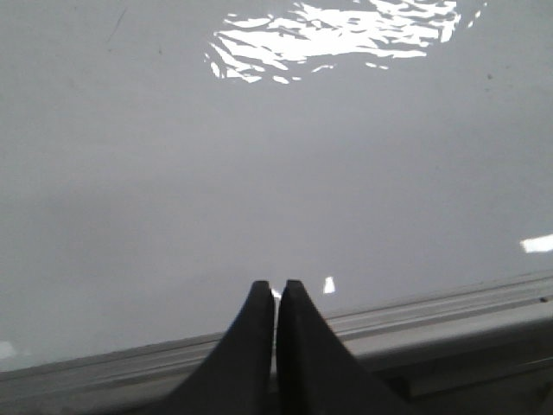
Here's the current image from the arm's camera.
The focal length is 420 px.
Input: distance camera pixel 15,148
Output: Depth: 15.4 cm.
Input: Could you estimate how far pixel 139,334 is from the camera?
Output: I'd estimate 15.0 cm.
Input: distance from camera to pixel 53,238?
Output: 15.1 cm or so.
Input: Does pixel 26,314 lie beyond 7.1 cm of the camera? (Y/N)
Output: Y.
Input: For the log: distance between pixel 91,111 and pixel 154,40?
Output: Somewhere around 3.7 cm.
Input: I'd like the distance from the camera to pixel 154,40.
Output: The depth is 16.7 cm.
Input: Depth of pixel 91,111 from the viewer?
Output: Close to 15.9 cm.
